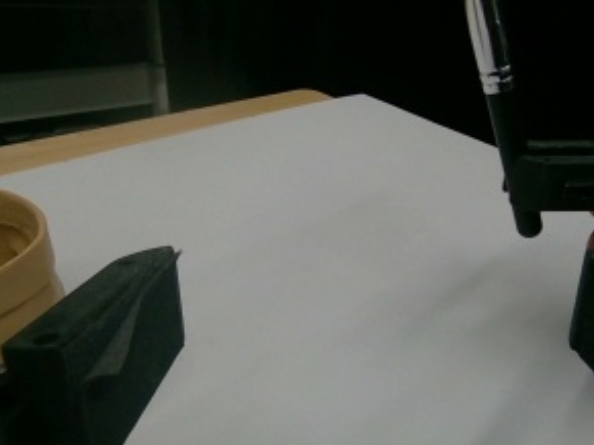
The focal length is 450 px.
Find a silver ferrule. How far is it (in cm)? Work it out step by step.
Pixel: (492, 25)
Endpoints: (473, 48), (505, 42)
Size in the image = √((505 − 473)² + (48 − 42)²) = 33 px
Real size ≈ 1.2 cm
Distance = focal length × real size / size in the image = 450 × 1.2 / 33 = 16.4 cm
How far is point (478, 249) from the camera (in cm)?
34.1
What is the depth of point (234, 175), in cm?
38.6
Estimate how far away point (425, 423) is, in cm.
21.3
